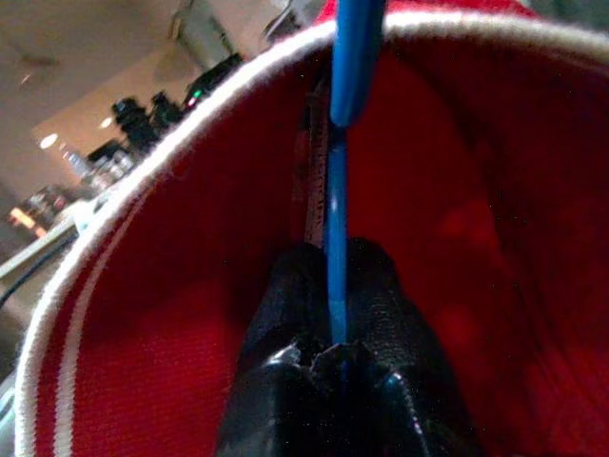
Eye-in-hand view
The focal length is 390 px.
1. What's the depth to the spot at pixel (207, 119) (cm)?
6.1 cm.
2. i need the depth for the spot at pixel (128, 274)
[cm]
8.5 cm.
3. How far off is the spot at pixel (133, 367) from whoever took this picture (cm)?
8.8 cm.
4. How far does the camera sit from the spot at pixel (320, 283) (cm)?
7.9 cm.
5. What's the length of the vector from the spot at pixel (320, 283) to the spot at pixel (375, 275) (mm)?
13 mm.
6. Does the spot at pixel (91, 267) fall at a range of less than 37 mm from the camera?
No.
